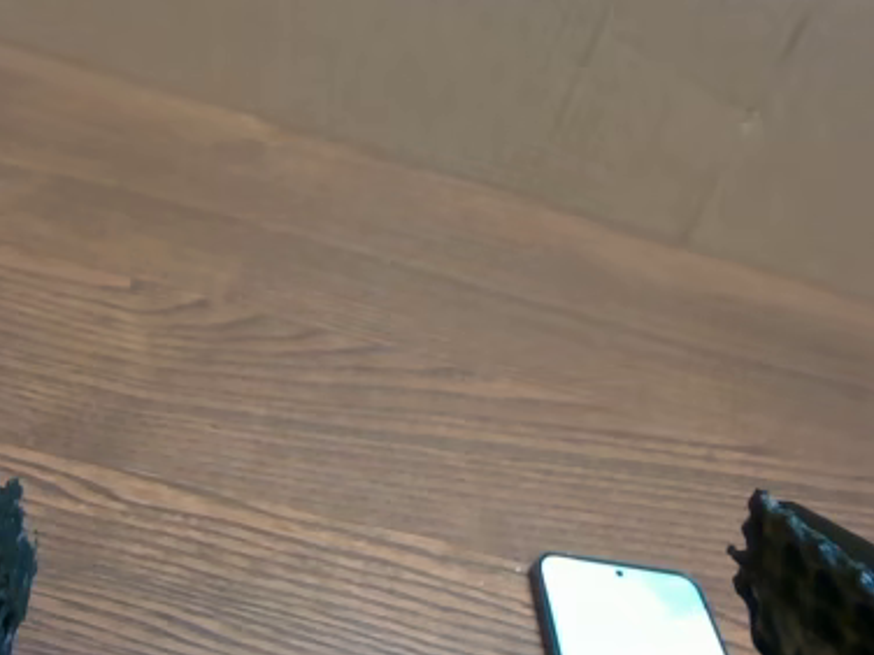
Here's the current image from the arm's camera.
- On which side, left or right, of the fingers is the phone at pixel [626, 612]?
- right
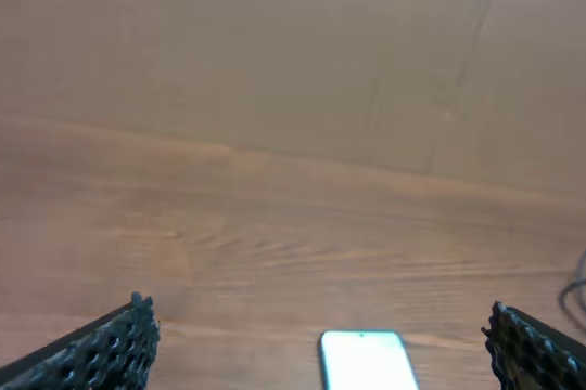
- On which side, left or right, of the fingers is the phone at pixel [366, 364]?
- right
